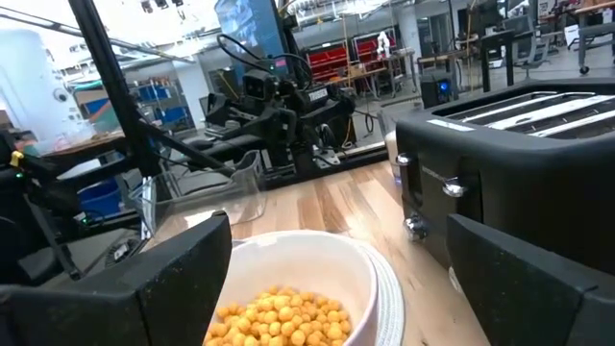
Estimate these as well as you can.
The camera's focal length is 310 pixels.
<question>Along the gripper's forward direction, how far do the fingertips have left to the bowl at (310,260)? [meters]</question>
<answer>Around 0.178 m</answer>
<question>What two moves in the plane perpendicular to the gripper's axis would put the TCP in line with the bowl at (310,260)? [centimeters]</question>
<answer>Left by 1.2 cm / down by 14.3 cm</answer>
